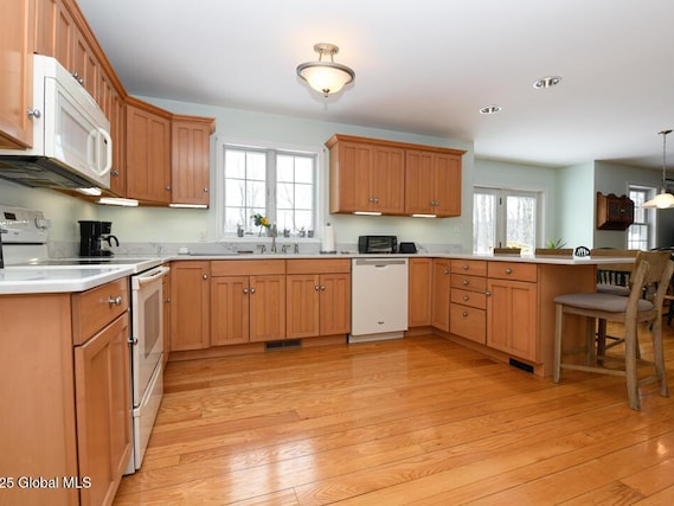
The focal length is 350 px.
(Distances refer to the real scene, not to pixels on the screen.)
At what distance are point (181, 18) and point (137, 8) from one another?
0.24 m

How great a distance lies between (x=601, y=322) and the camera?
8.77 ft

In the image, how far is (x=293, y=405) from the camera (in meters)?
2.15

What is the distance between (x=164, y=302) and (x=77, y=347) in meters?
1.83

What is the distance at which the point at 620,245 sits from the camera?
594 cm

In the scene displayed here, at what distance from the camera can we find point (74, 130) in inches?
64.8

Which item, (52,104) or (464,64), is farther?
(464,64)

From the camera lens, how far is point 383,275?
11.5ft

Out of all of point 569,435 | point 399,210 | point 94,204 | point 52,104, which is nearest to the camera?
point 52,104

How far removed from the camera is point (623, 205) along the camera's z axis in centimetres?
563

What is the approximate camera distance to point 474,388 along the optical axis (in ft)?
7.84

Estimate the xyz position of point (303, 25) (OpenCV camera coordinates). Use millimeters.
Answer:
(-216, -1502, 2309)

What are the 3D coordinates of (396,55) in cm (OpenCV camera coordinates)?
(45, -151, 264)

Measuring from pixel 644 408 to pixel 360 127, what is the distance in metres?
3.61

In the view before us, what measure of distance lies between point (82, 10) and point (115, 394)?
2347 mm

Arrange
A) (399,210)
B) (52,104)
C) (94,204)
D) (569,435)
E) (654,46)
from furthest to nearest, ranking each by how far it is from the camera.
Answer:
(399,210), (94,204), (654,46), (569,435), (52,104)

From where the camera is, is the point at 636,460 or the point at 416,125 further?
the point at 416,125

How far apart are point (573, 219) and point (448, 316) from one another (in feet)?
13.4

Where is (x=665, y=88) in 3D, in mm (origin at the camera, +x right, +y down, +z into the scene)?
(3015, -1511, 3108)

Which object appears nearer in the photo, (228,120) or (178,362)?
(178,362)

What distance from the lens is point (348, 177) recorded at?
379cm

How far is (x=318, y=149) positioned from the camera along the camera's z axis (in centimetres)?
398

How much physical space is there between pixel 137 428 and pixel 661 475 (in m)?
2.27
